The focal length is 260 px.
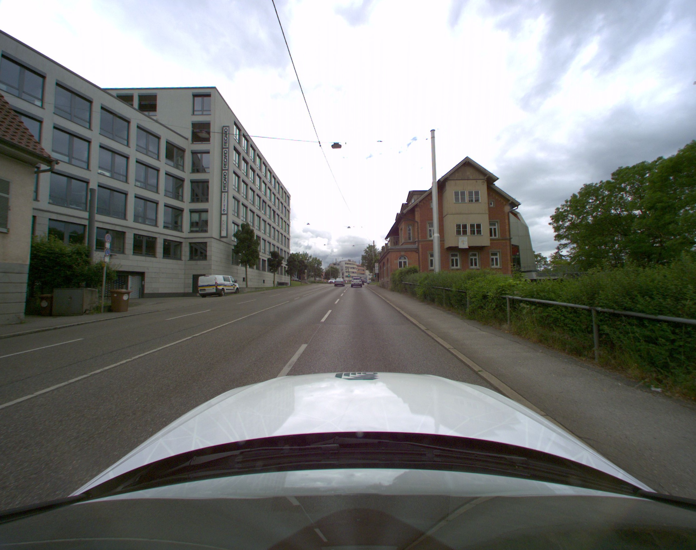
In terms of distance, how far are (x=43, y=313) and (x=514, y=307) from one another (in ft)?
61.7

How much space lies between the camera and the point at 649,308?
3.58 meters

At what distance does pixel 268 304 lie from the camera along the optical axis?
1502 centimetres

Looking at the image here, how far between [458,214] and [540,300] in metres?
24.2

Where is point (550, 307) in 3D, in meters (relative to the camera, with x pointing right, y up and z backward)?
(4.10, -0.69, -5.41)

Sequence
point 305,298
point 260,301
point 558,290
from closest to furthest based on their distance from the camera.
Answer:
point 558,290 < point 260,301 < point 305,298

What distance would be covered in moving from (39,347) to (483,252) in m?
31.5

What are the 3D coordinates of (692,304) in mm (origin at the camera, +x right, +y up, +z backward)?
(4130, -377, -3170)

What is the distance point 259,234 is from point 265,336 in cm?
3980

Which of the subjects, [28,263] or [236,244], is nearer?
[28,263]

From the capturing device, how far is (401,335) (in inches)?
266

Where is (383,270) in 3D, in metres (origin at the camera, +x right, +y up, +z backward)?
(4.38, 0.41, -37.06)

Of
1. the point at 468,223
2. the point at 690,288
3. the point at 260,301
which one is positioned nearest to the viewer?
the point at 690,288

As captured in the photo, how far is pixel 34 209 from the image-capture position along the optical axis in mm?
9537

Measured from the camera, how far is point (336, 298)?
1817 cm

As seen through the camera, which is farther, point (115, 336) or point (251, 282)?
point (251, 282)

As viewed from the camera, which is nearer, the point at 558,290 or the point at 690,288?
the point at 690,288

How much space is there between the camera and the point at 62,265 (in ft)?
39.6

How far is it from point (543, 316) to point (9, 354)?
11497mm

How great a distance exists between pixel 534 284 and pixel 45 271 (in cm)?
1941

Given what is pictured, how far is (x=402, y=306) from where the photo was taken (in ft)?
42.1

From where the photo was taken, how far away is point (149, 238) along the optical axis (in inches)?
1011

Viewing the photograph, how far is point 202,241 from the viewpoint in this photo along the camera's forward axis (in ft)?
95.1
